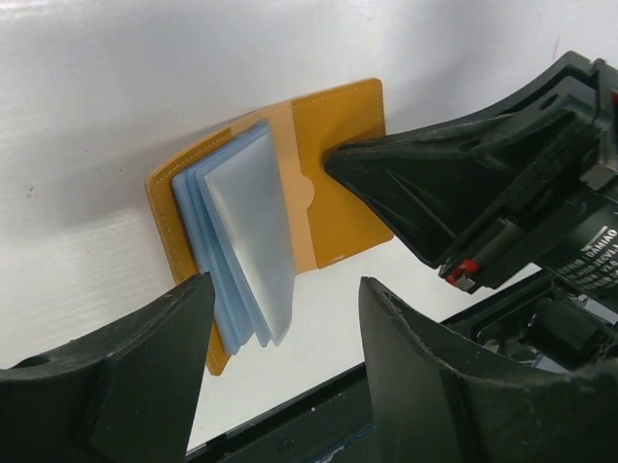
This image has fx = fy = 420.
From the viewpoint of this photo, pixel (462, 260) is 20.0 centimeters away.
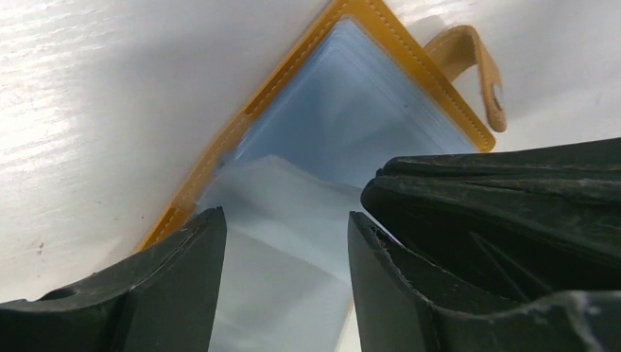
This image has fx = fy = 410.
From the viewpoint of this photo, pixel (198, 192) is 15.4 centimeters away.
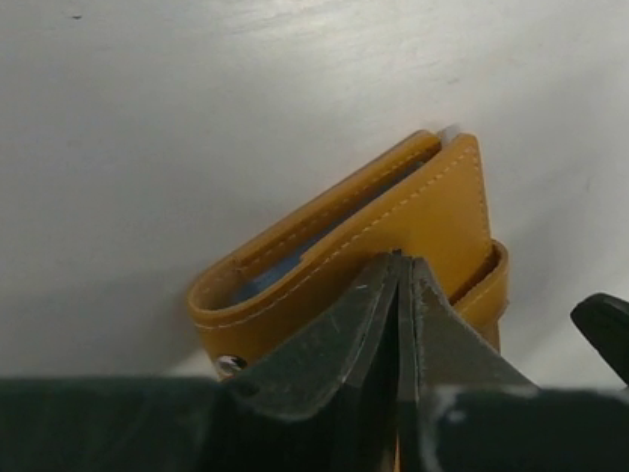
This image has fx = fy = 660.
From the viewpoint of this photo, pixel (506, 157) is 18.6 centimeters away.
